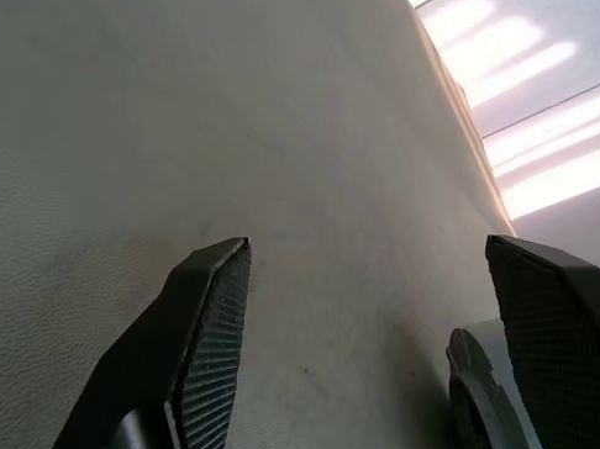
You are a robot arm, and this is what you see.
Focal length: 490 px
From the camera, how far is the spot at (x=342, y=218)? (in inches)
9.5 inches
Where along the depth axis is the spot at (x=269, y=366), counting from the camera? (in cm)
14.8 centimeters
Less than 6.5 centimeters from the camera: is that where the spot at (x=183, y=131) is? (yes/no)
no
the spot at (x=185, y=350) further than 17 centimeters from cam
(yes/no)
no
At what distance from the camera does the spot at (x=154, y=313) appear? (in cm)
7.6 centimeters
